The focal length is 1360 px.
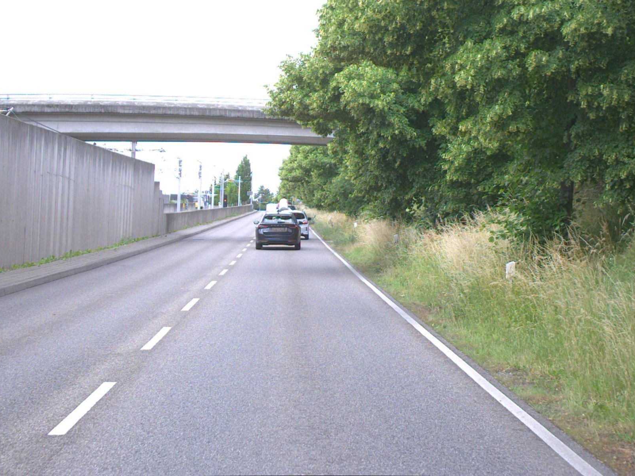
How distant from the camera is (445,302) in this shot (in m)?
23.7

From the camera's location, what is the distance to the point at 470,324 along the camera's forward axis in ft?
61.8

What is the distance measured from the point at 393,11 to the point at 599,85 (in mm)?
3366

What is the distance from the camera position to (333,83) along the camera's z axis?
3386cm

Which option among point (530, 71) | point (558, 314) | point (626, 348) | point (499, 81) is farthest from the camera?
point (530, 71)

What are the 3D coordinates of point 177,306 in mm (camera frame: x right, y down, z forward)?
(-2283, 1115, 22117)

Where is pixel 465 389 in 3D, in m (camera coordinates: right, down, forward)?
(1.33, 1.35, 12.24)

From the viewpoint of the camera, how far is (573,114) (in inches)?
827

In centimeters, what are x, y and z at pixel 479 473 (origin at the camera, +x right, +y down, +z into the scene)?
(99, 143, 834)

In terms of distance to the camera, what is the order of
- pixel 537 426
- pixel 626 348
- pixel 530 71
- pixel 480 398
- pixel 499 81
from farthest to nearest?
pixel 530 71 → pixel 499 81 → pixel 626 348 → pixel 480 398 → pixel 537 426

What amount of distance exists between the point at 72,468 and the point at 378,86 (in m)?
24.2

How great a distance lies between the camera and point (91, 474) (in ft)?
26.3

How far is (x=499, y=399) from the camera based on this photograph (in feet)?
37.9

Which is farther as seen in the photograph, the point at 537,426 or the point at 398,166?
the point at 398,166

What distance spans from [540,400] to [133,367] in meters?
4.33

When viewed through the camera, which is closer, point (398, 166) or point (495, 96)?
point (495, 96)

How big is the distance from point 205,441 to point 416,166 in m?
25.9

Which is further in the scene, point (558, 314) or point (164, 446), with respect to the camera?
point (558, 314)

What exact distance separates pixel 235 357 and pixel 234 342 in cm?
165

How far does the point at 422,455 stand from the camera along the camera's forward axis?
8.83m

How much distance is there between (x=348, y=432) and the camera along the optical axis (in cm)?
972

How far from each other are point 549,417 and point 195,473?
3544 mm

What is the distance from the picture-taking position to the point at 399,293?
26341mm
